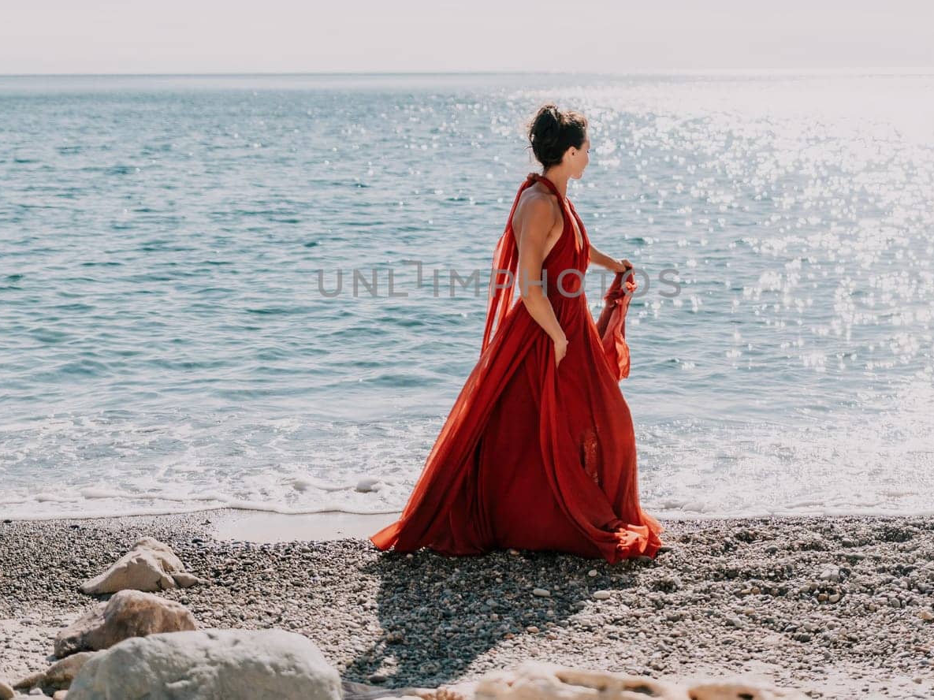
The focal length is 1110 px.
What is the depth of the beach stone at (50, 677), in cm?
415.6
